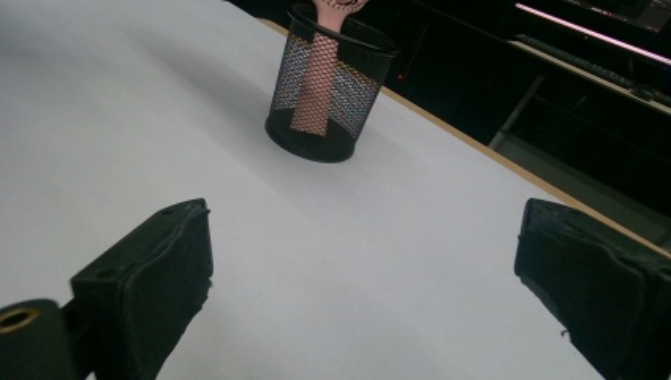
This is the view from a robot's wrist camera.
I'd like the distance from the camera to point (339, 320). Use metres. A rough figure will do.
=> 0.17
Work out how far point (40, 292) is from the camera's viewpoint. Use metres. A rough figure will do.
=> 0.14
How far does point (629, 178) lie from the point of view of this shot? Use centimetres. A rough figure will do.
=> 139
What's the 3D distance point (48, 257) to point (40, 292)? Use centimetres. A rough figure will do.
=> 2
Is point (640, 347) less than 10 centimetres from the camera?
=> yes
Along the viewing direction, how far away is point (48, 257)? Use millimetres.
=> 149
